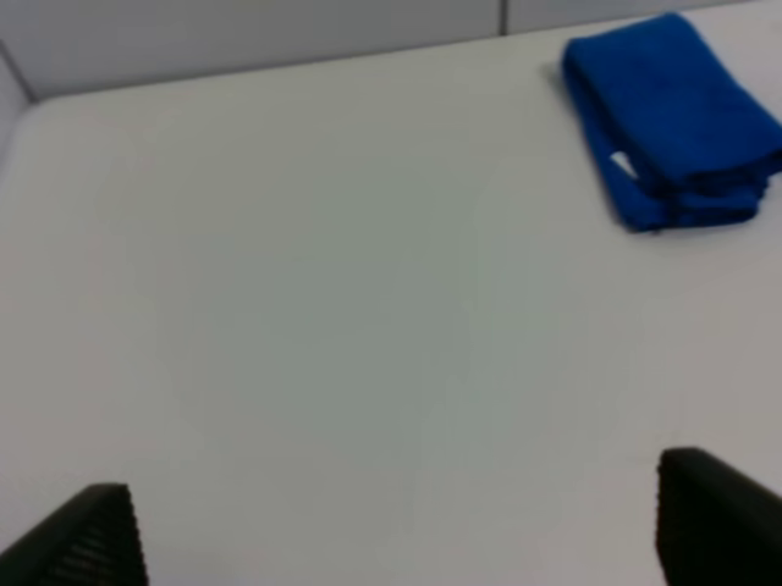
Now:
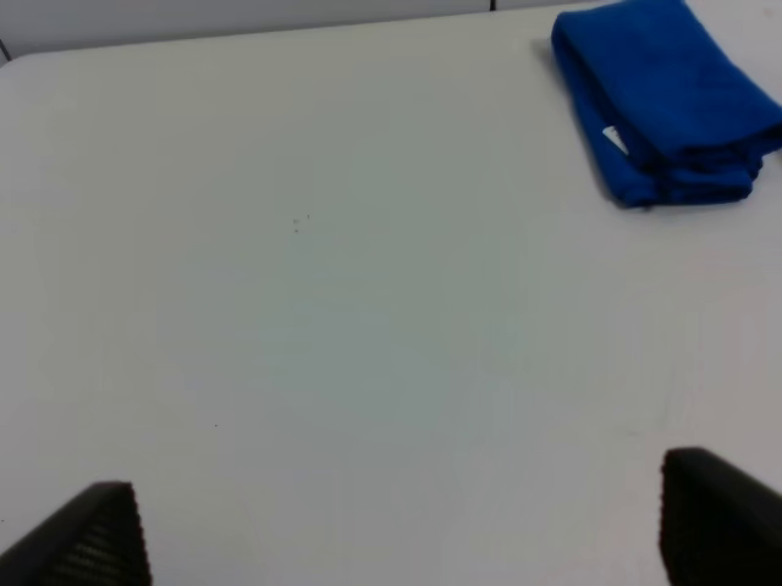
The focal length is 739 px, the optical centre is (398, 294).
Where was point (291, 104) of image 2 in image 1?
[313, 138]
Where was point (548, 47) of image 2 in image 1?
[558, 73]
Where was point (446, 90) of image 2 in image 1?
[460, 119]
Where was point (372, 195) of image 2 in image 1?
[392, 227]
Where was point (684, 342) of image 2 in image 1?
[693, 364]
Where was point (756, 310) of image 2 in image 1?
[762, 330]
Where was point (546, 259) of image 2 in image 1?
[560, 285]
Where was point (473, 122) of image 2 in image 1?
[487, 150]
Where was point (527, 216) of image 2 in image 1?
[540, 243]
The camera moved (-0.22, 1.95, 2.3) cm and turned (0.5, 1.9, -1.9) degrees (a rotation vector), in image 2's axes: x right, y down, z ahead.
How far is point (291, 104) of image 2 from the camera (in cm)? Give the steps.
Same point in image 1: (313, 138)
Lens distortion: small
With the camera's turn undone = (313, 138) rotated by (-0.5, -1.9, 1.9) degrees = (293, 141)
Shift in y = 141 - 104 = 37 px
Pixels from centre = 141 - 294 = -153 px
Depth = (focal length * move down - pixels from centre * move ahead) / shift = (739 * 1.95 - (-153) * 2.3) / 37 = (1441.05 - (-351.9)) / 37 = 1792.95 / 37 = 48.5 cm
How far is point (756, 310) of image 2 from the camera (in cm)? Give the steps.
Same point in image 1: (762, 330)
Lens distortion: small
With the camera's turn undone = (762, 330) rotated by (-0.5, -1.9, 1.9) degrees = (731, 347)
Shift in y = 347 - 310 = 37 px
Pixels from centre = 347 - 294 = 53 px
Depth = (focal length * move down - pixels from centre * move ahead) / shift = (739 * 1.95 - 53 * 2.3) / 37 = (1441.05 - 121.9) / 37 = 1319.15 / 37 = 35.7 cm
